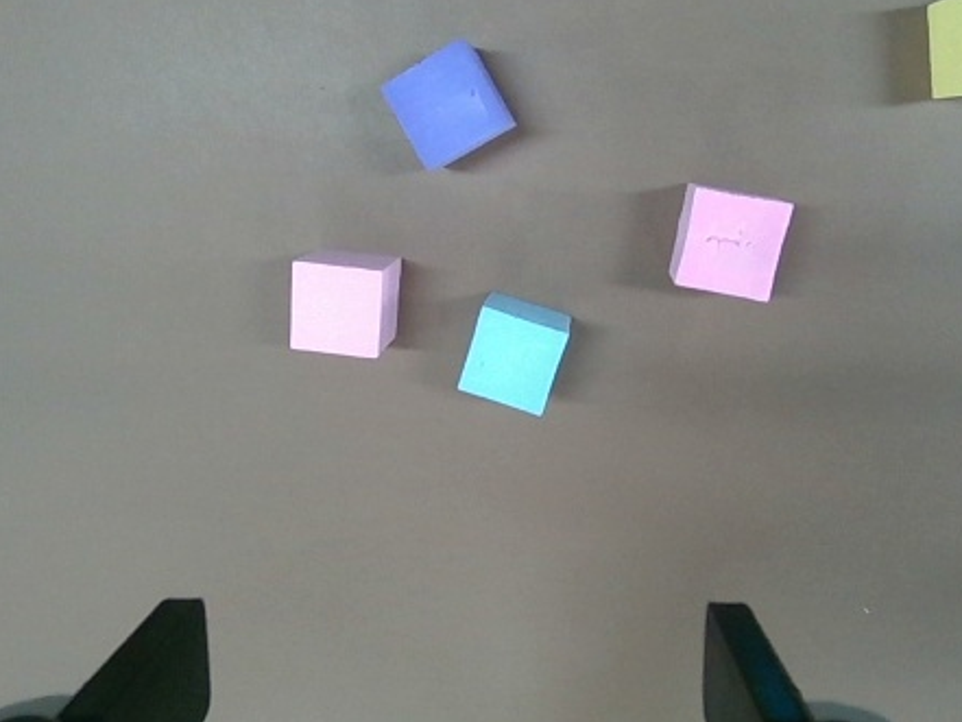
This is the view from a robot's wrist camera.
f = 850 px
> Fingertips: closer than 35 inches to the small pink matte foam cube at column 731, row 234? Write 1 for yes and 0 for no.
1
> Shift the hand to face the purple block at column 450, row 110: how much over and up or down? Reply in plain English.
1.0 inches to the left and 6.6 inches up, then it's aligned.
> Distance the end effector must still advance to come level with the purple block at column 450, row 110? Reply in plain English.
Around 14.9 inches to go.
